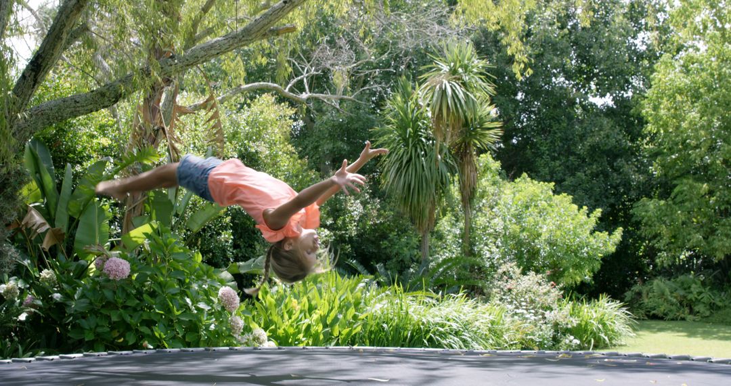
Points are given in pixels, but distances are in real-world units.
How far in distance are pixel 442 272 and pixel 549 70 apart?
7.51 meters

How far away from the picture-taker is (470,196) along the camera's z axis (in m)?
10.2

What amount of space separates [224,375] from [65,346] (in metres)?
3.05

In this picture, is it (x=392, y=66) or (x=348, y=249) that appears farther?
(x=392, y=66)

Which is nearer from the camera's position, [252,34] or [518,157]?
[252,34]

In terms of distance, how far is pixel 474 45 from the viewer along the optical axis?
15250 mm

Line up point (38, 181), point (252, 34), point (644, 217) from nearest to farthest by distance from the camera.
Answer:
point (252, 34)
point (38, 181)
point (644, 217)

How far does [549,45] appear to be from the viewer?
15.1m

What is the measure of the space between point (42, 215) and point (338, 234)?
6395mm

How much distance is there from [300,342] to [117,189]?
2632mm

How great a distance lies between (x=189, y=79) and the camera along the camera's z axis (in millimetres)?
9055

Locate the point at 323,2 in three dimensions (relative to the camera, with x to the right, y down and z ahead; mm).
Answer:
(-473, -2165, 8023)

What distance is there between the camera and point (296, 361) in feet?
11.1

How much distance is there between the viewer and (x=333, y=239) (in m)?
11.7

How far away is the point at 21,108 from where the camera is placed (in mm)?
4441

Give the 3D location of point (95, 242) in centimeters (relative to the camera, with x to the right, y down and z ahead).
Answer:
(-223, 41, 585)

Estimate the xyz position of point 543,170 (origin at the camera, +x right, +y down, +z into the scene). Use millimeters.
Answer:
(3794, -468, 15023)

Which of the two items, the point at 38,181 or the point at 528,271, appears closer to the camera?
the point at 38,181

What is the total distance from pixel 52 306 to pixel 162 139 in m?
1.84

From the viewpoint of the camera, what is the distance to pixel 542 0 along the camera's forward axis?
35.3ft

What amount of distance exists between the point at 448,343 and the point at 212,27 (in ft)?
13.7

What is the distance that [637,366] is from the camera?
3172mm

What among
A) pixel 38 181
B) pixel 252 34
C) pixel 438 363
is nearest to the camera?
pixel 438 363
